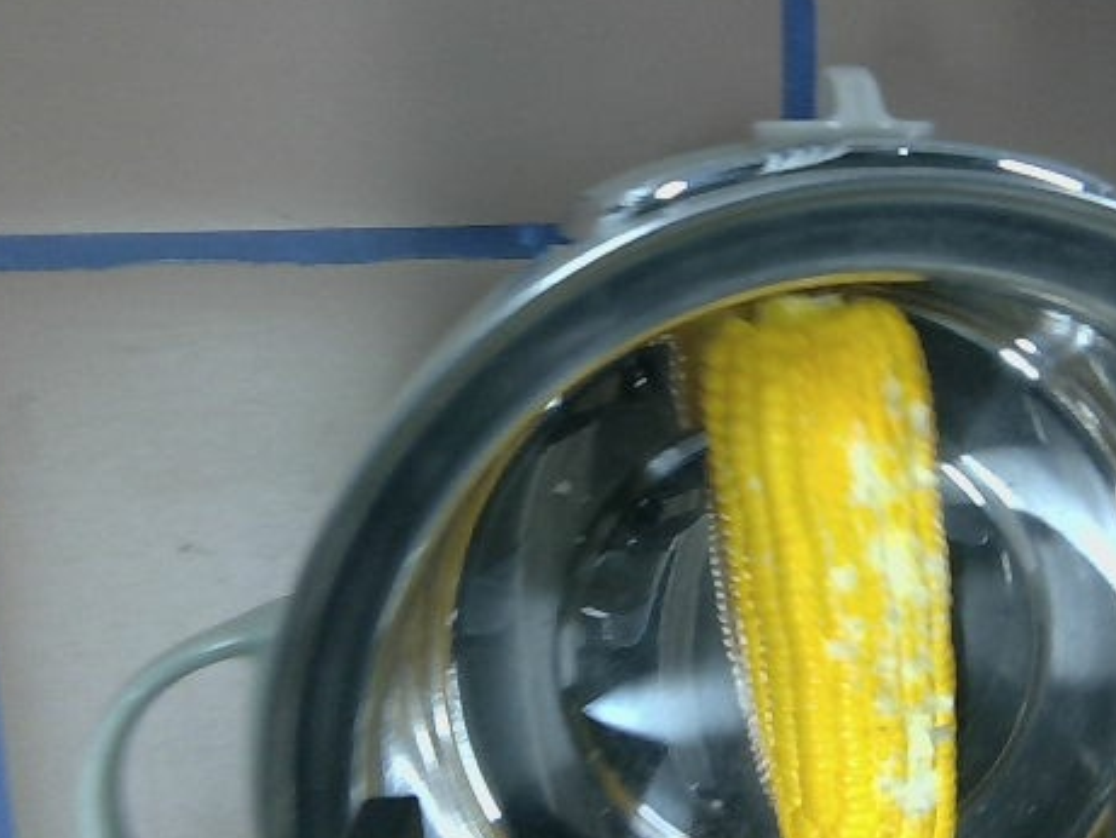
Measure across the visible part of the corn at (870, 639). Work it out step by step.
Real span ≈ 5.1 cm
Endpoints: (738, 659), (946, 628)
Span in the image = √((946 − 738)² + (659 − 628)²) = 210 px
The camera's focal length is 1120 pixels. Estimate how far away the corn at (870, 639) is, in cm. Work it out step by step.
Depth = focal length × real span / span in the image = 1120 × 5.1 / 210 = 27.2 cm
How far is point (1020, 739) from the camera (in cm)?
31.2
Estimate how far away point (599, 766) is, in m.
0.309
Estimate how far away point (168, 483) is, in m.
0.339
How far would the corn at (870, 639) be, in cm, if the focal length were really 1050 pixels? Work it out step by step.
Depth = focal length × real span / span in the image = 1050 × 5.1 / 210 = 25.5 cm
